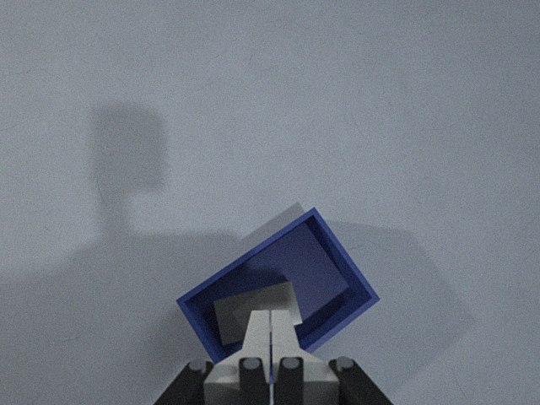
Input: I want to know how far the surface at (186, 170) is from the camera. A rough figure will do. Say it as you would aloud.
Output: twenty-seven centimetres
Input: How far away does the surface at (389, 355) sit from the point where this was shot? A rough figure will do. Say it as you would aloud.
Output: twenty-five centimetres
Input: distance camera the surface at (410, 236)
A rough figure will do. Say it as you would aloud.
Output: twenty-seven centimetres
Input: Who's farther from the camera here, the tray at (311, 275) or the surface at (409, 4)?
Output: the surface at (409, 4)
Input: Which one's nearer, the surface at (254, 67) or the surface at (77, 333)?
Output: the surface at (77, 333)
Input: How much distance separates the camera from the block at (243, 305)? A rough figure will do. Say it as you would aloud.
Output: twenty-three centimetres
Input: How far are the tray at (311, 275) and the block at (243, 305) from each other? A rough figure will do. Say it as you would aloud.
Output: six centimetres
